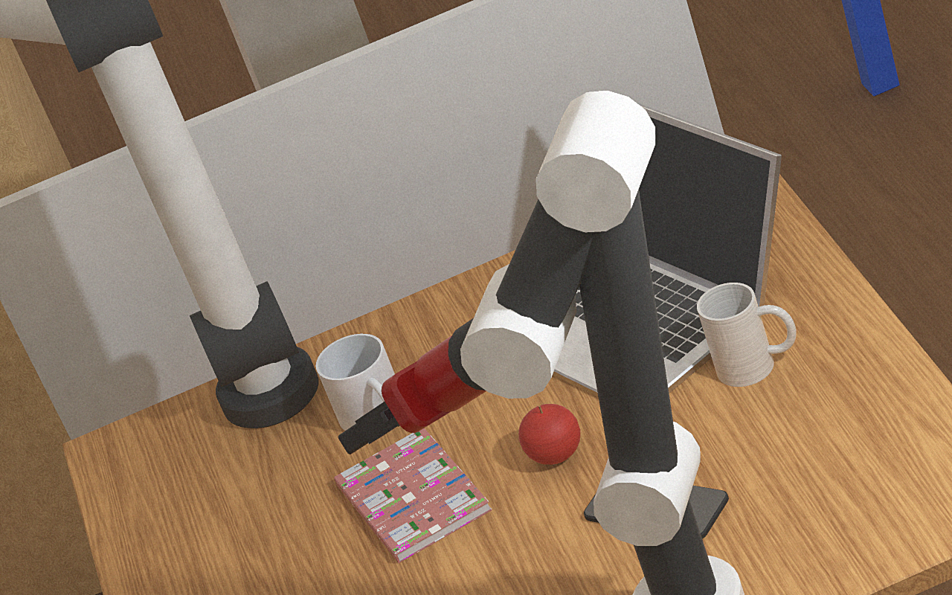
depth at the mug near (354, 375) (metres) = 2.96
farther from viewpoint pixel (285, 307) vs the book near (412, 494) = pixel (285, 307)
farther object (pixel (706, 593) | pixel (667, 129)) = pixel (667, 129)
depth of pixel (663, 198) (metres) = 3.05
